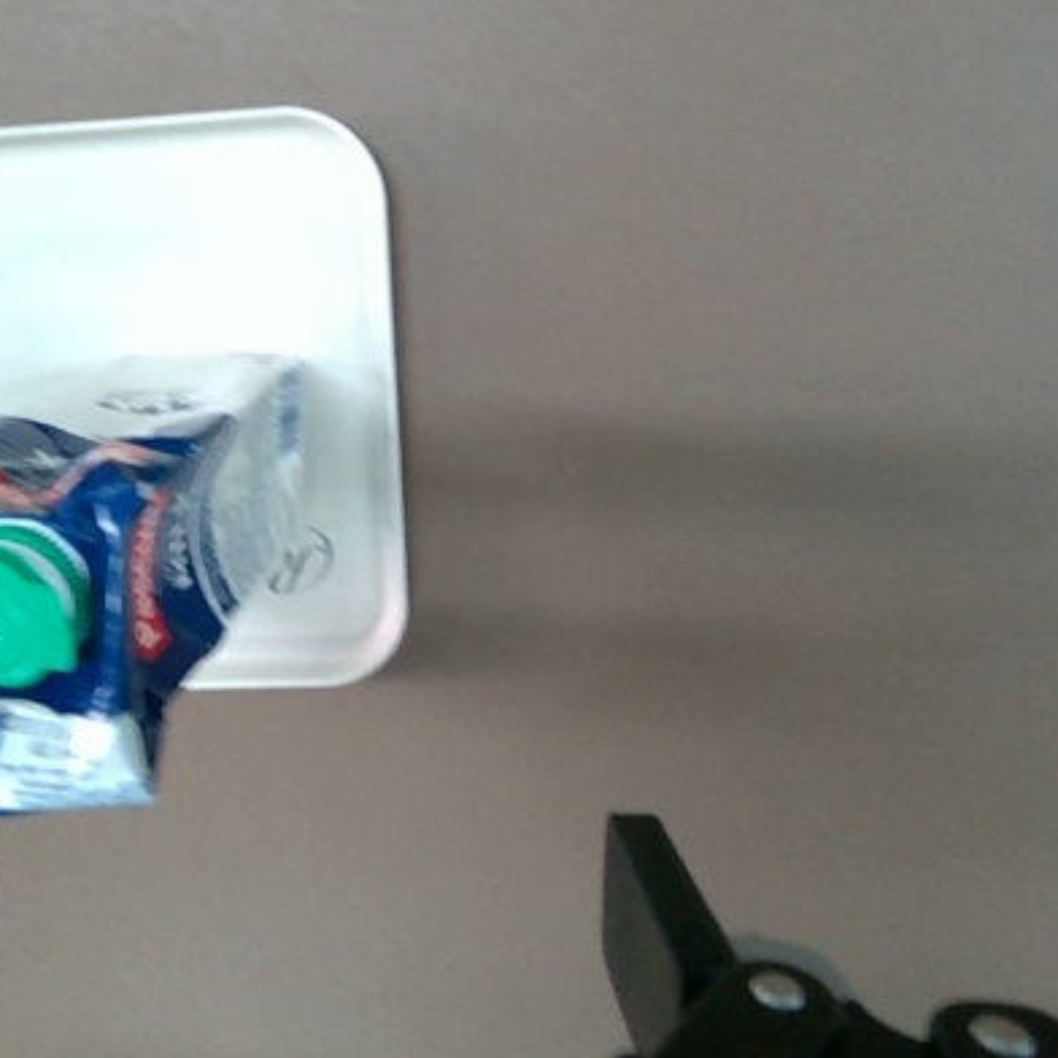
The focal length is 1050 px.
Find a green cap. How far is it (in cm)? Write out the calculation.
Location: (6, 589)
Edges: (0, 687), (11, 525)
Apparent size = sqrt((11 - 0)**2 + (687 - 525)**2) = 162 px
Actual size ~ 3.4 cm
Distance from the camera = focal length * actual size / apparent size = 1050 * 3.4 / 162 = 22.0 cm
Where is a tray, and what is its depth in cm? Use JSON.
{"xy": [1, 260], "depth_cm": 39.9}
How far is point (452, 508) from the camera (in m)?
0.409
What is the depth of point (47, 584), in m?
0.210
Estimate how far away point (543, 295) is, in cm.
38.7
